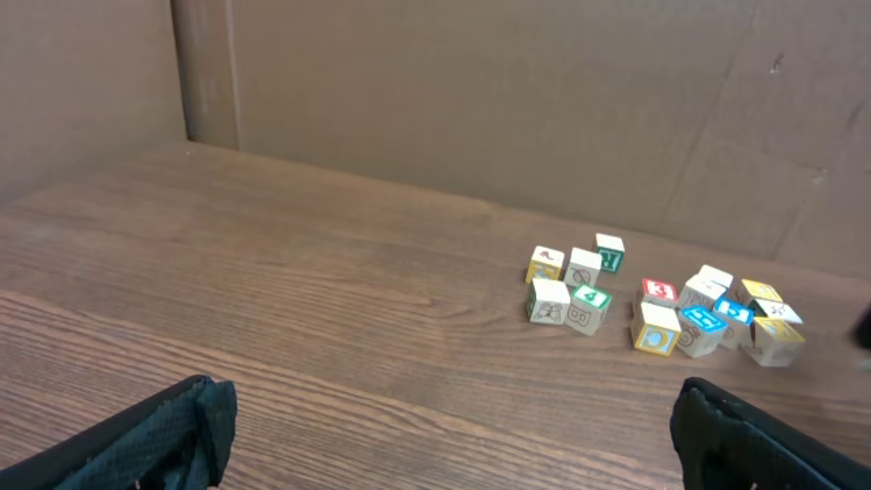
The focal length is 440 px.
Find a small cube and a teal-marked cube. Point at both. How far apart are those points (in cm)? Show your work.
Small cube: pixel (549, 301), depth ~ 38.6 cm
Teal-marked cube: pixel (609, 244), depth ~ 48.8 cm
Difference in the image plane ~ 10.5 cm
Depth difference = 48.8 - 38.6 = 10.2 cm
Total distance = sqrt(difference in the image plane**2 + depth difference**2) = sqrt(10.5**2 + 10.2**2) = 14.6 cm
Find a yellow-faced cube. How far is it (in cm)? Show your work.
Location: (655, 328)
Opposite edges: (648, 352), (663, 307)
Size in the image = sqrt((663 - 648)**2 + (352 - 307)**2) = 47 px
Physical size ~ 4.2 cm
Depth = focal length * physical size / size in the image = 440 * 4.2 / 47 = 39.3 cm
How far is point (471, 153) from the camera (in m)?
0.631
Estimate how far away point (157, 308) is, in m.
0.356
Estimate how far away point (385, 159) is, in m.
0.678
